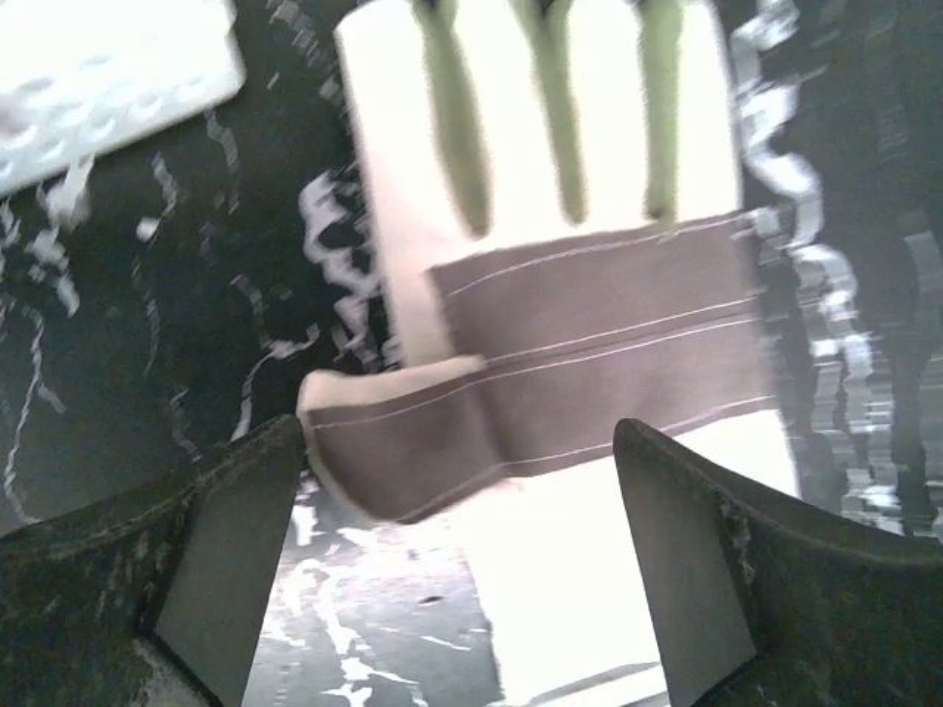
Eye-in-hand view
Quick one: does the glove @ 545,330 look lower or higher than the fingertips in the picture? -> Higher
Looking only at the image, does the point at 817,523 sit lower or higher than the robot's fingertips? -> Lower
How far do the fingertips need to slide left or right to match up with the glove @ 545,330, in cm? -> Right: 3.0 cm
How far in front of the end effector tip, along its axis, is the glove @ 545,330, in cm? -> 5.4 cm
